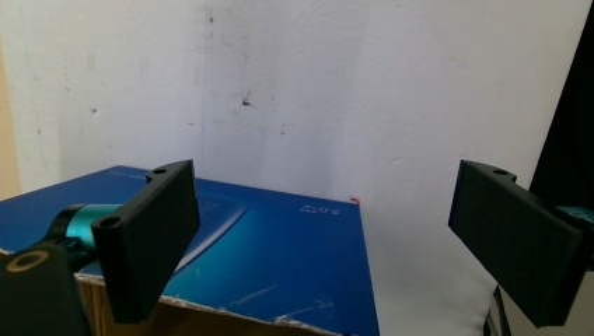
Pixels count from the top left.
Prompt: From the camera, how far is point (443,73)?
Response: 25.0cm

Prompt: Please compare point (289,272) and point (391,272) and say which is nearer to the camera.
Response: point (289,272)

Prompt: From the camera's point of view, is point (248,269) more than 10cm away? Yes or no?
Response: yes

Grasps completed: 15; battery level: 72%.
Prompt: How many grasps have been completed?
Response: 15 grasps

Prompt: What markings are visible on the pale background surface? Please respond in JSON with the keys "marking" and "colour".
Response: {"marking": "small scattered spots", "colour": "dark"}

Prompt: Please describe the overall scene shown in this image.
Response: Two black gripper jaws are held apart in the foreground, with a blue surface resembling the top of a cardboard box beneath and behind the left one. A pale, slightly marked wall or panel fills most of the background, and a dark area is visible along the right edge.

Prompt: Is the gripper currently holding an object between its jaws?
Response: No, it is not.

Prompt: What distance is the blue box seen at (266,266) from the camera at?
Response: 17.2cm

